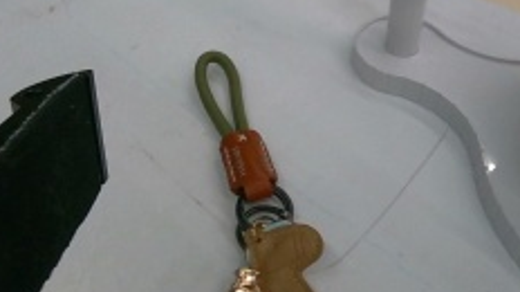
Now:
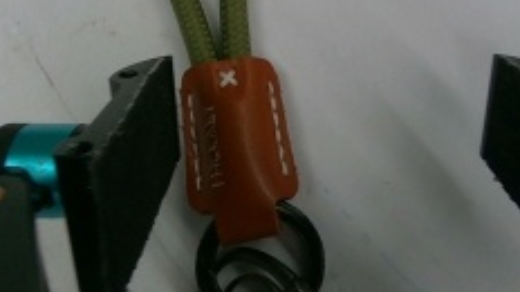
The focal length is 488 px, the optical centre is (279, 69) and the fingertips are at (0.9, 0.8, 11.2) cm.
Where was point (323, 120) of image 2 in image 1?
[285, 157]
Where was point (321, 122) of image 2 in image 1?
[284, 158]
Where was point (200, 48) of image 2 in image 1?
[227, 130]
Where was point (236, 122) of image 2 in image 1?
[248, 153]
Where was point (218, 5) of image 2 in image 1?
[232, 115]
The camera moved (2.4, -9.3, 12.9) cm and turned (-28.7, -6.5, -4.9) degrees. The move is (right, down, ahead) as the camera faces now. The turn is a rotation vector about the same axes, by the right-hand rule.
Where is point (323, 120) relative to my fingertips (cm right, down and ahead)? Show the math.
Match in image 1: (285, 157)
Lens distortion: small
Without the rotation = (285, 157) rotated by (28.7, 6.5, 4.9) degrees = (346, -92)
Parallax in y = -92 − 120 = -212 px
Pixels from centre = -92 − 69 = -161 px
Depth = (focal length × move down − pixels from centre × move ahead) ÷ parallax = (488 × (-9.3) − (-161) × 12.9) ÷ (-212) = (-4538.4 − (-2076.9)) ÷ (-212) = -2461.5 ÷ (-212) = 11.6 cm
Right of the camera = (x − centre x) × depth ÷ focal length = (323 − 279) × 11.6 ÷ 488 = 1.0 cm
Down from the camera = (y − centre y) × depth ÷ focal length = (120 − 69) × 11.6 ÷ 488 = 1.2 cm
From the fingertips = (right, down, depth) − fingertips = (1.0, 1.2, 11.6) − (0.9, 0.8, 11.2) = (0.1, 0.4, 0.4) cm
Between the fingers? yes
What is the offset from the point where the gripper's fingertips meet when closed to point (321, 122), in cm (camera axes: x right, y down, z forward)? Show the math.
Match in image 1: (284, 158)
Lens distortion: small
Without the rotation = (284, 158) rotated by (28.7, 6.5, 4.9) degrees = (345, -91)
Parallax in y = -91 − 122 = -213 px
Pixels from centre = -91 − 69 = -160 px
Depth = (focal length × move down − pixels from centre × move ahead) ÷ parallax = (488 × (-9.3) − (-160) × 12.9) ÷ (-213) = (-4538.4 − (-2064)) ÷ (-213) = -2474.4 ÷ (-213) = 11.6 cm
Right of the camera = (x − centre x) × depth ÷ focal length = (321 − 279) × 11.6 ÷ 488 = 1.0 cm
Down from the camera = (y − centre y) × depth ÷ focal length = (122 − 69) × 11.6 ÷ 488 = 1.3 cm
From the fingertips = (right, down, depth) − fingertips = (1.0, 1.3, 11.6) − (0.9, 0.8, 11.2) = (0.1, 0.5, 0.4) cm
Between the fingers? yes
